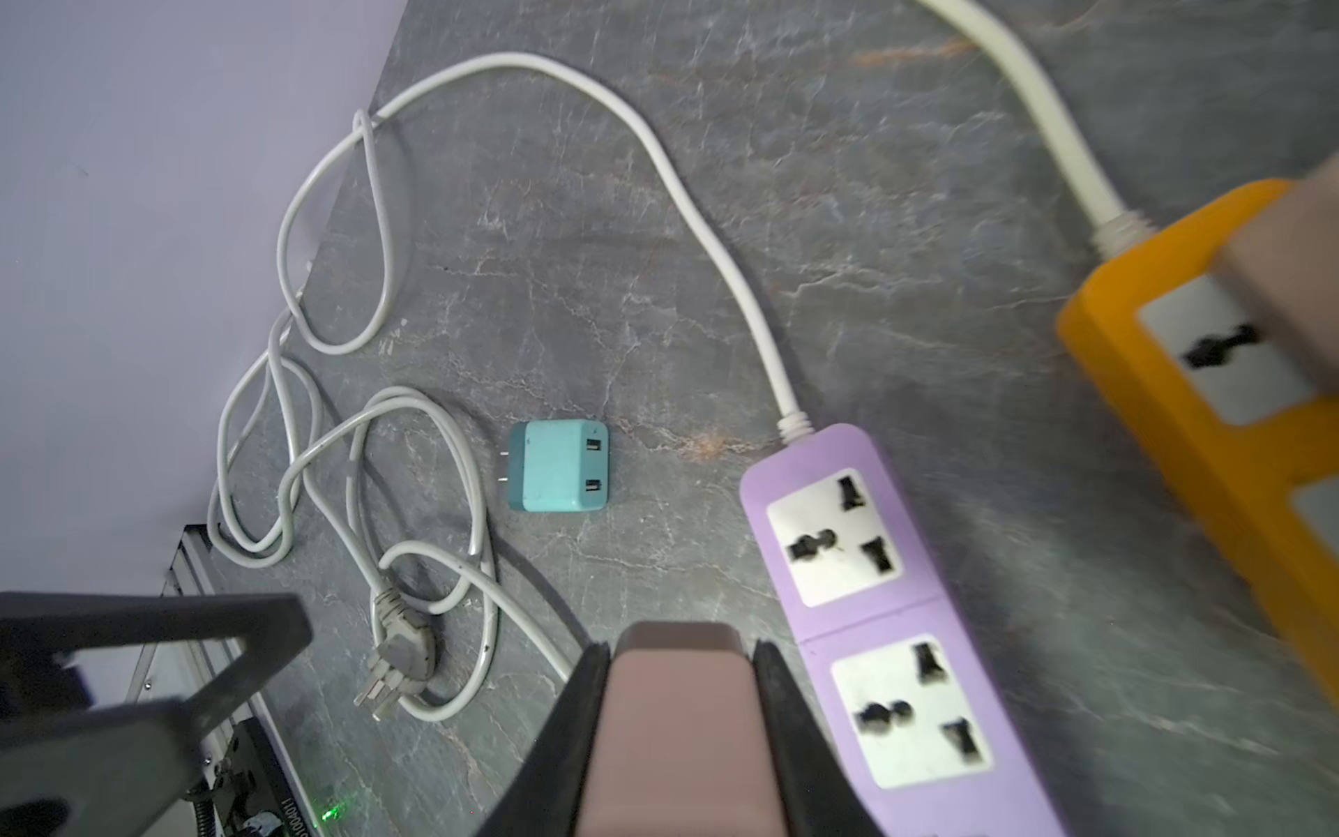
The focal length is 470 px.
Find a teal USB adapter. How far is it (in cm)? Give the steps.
Location: (555, 455)
Edge pixels: (508, 465), (608, 465)
Size in pixels = 608 − 508 = 100 px
Real size ≈ 5.0 cm
Depth = focal length × real size / size in pixels = 470 × 5.0 / 100 = 23.5 cm
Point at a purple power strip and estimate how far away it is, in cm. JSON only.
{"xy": [997, 803], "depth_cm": 12.7}
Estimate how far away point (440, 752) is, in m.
0.273
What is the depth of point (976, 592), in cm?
15.9
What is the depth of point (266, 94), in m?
0.400
